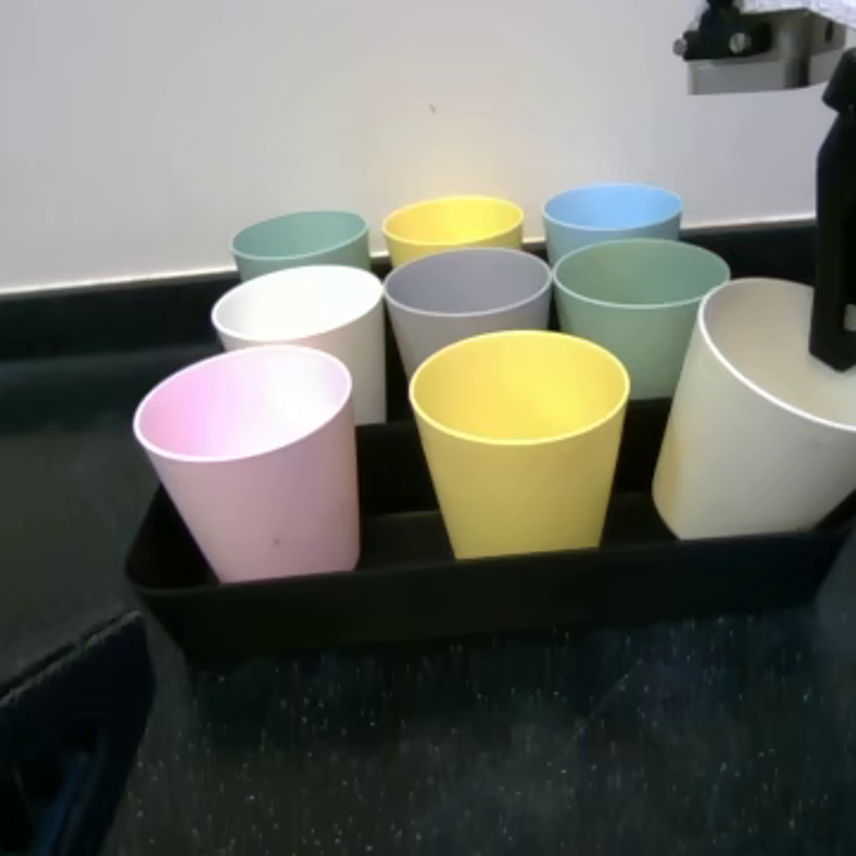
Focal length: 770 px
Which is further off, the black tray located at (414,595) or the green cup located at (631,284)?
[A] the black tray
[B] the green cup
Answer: B
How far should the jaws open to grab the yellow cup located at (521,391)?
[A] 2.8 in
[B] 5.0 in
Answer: A
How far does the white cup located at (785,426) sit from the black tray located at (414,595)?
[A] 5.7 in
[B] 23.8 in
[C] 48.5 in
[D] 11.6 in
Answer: A
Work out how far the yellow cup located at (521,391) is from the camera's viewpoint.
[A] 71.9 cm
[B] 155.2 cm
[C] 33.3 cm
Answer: C
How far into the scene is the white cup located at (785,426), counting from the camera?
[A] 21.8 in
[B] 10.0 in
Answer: B
